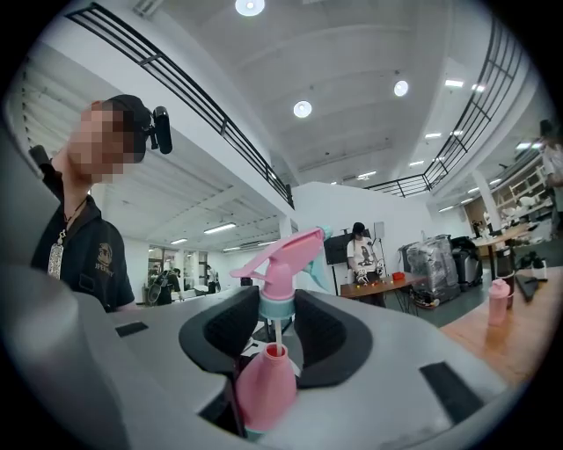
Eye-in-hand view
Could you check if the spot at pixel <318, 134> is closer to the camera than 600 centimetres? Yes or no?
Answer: Yes
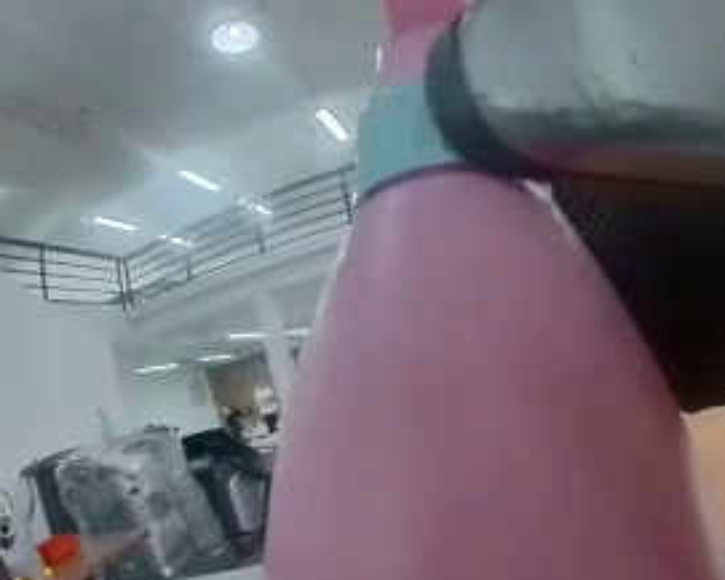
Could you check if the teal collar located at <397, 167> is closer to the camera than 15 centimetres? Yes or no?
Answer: Yes
